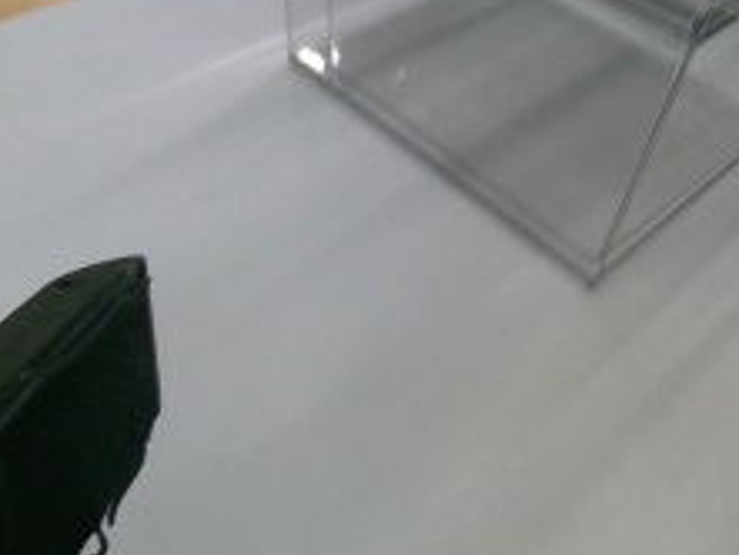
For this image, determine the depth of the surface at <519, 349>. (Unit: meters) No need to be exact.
It's about 0.26 meters away.
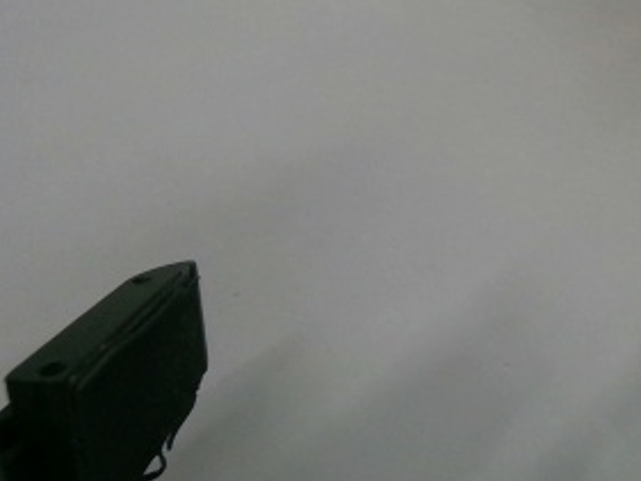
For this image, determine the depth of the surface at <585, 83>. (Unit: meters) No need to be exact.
It's about 0.19 meters away.
